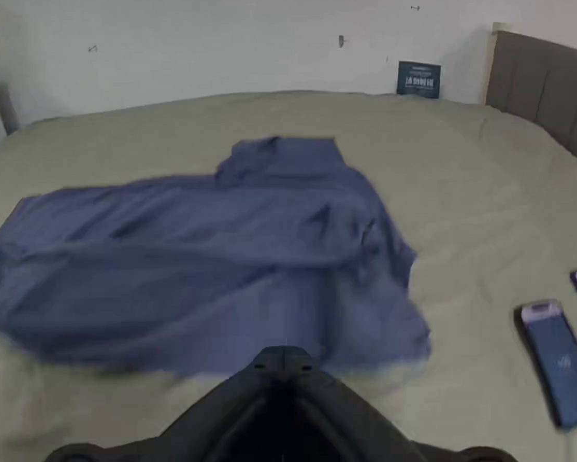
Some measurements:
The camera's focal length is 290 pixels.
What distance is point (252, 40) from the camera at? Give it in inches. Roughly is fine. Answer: ~35 in
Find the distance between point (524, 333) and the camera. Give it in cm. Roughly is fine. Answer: ~23 cm
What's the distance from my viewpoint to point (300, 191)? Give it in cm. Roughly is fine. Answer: ~40 cm
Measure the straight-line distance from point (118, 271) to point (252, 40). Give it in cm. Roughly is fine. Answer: ~93 cm
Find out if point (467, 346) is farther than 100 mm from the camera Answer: yes
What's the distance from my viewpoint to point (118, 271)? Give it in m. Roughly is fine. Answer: ~0.29 m
